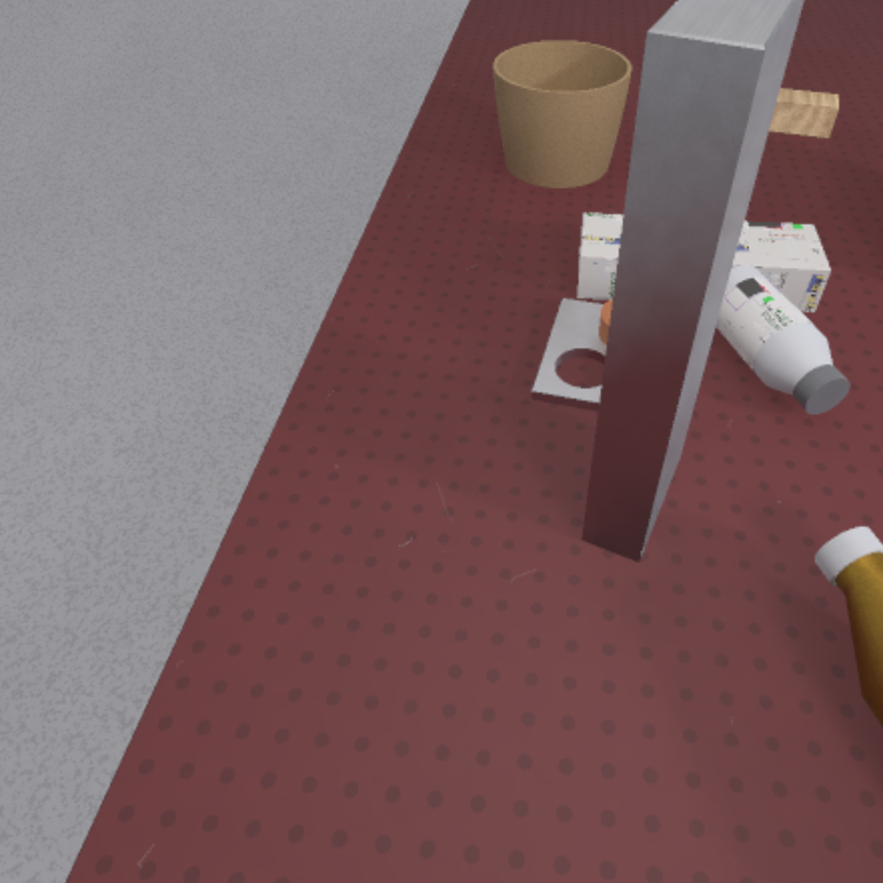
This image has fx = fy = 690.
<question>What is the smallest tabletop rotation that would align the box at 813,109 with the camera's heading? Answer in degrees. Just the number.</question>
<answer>65</answer>
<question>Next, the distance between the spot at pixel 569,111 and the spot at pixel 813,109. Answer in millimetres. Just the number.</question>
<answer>288</answer>
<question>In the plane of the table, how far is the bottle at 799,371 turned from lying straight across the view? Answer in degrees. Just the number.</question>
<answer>75</answer>
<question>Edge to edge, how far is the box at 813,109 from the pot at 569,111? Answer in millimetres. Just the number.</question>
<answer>169</answer>
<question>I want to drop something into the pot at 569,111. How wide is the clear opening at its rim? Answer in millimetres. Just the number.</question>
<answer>116</answer>
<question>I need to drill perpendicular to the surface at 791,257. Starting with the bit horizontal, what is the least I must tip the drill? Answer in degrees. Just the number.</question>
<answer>89</answer>
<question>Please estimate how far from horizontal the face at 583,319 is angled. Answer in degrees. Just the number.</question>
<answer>0</answer>
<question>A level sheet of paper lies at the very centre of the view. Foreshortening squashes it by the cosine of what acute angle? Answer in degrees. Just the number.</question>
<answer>41</answer>
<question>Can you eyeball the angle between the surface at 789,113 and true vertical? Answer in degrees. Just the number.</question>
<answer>1</answer>
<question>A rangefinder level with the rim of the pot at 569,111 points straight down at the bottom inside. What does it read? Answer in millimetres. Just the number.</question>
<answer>88</answer>
